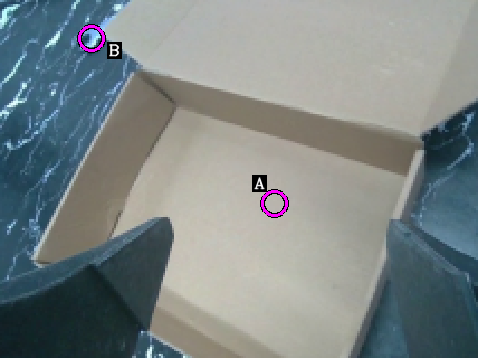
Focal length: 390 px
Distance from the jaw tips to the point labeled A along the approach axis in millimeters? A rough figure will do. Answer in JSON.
{"answer_mm": 114}
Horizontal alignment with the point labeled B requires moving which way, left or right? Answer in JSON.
{"answer": "left"}
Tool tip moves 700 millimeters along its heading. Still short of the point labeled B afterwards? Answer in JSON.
{"answer": false}
